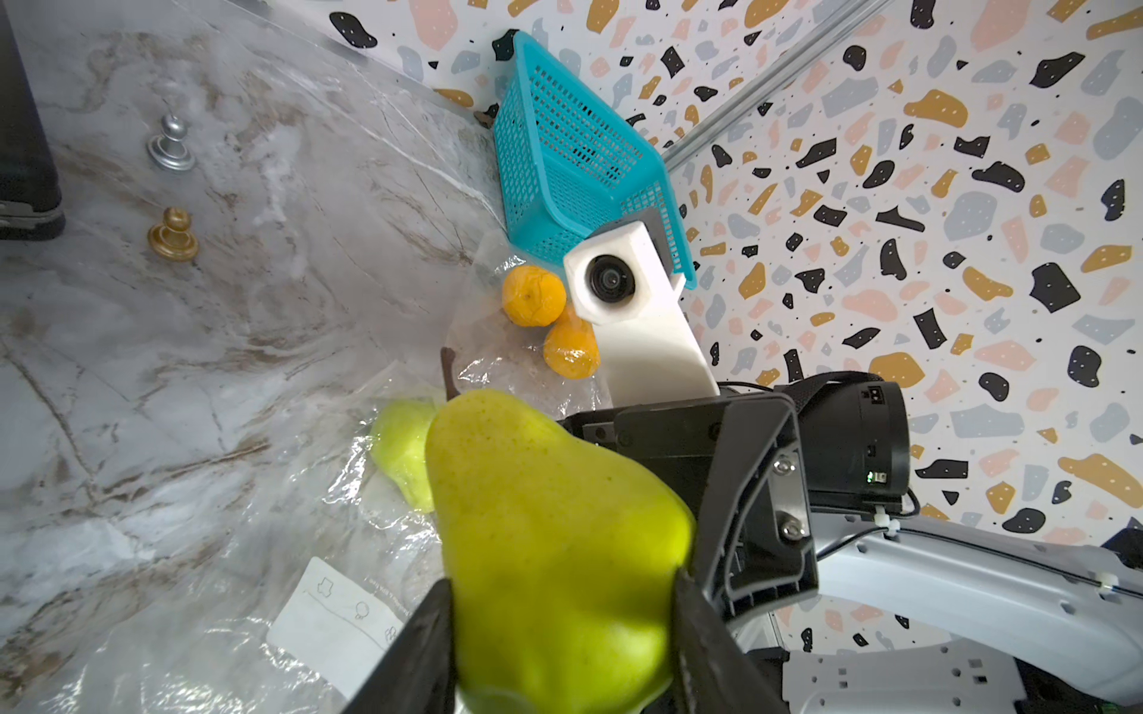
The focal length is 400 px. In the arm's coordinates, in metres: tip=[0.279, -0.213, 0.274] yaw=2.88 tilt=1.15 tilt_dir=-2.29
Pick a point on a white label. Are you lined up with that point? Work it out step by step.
White label: at (334, 618)
Going straight down, the gripper lands at: (565, 598)
Offset right in the picture ≈ 0.036 m (measured in the arm's xy plane; from this camera angle, the point appears left of the landing spot)
Offset up in the picture ≈ -0.010 m
Picture right, in the arm's axes = (cos(yaw), sin(yaw)) = (cos(2.88), sin(2.88)) = (-0.966, 0.259)
Picture up, in the arm's axes = (-sin(yaw), cos(yaw)) = (-0.259, -0.966)
Move = offset right × picture right + offset up × picture up = 0.036 × (-0.966, 0.259) + (-0.010) × (-0.259, -0.966) = (-0.032, 0.019) m
Target = tip + move = (0.279, -0.213) + (-0.032, 0.019) = (0.247, -0.194) m
Distance to move = √((-0.032)² + 0.019²) = 0.037 m
Lined up (within 0.02 m)? 0.037 ≥ 0.02, so no
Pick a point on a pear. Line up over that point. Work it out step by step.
Pear: at (556, 544)
Going straight down, the gripper lands at: (565, 598)
Offset right in the picture ≈ -0.009 m
Offset up in the picture ≈ 0.009 m
Picture right, in the arm's axes = (cos(yaw), sin(yaw)) = (cos(2.88), sin(2.88)) = (-0.966, 0.259)
Picture up, in the arm's axes = (-sin(yaw), cos(yaw)) = (-0.259, -0.966)
Move = offset right × picture right + offset up × picture up = -0.009 × (-0.966, 0.259) + 0.009 × (-0.259, -0.966) = (0.006, -0.011) m
Target = tip + move = (0.279, -0.213) + (0.006, -0.011) = (0.285, -0.224) m
Distance to move = √(0.006² + (-0.011)²) = 0.013 m
Lined up to begin with (within 0.02 m)? 0.013 < 0.02, so yes
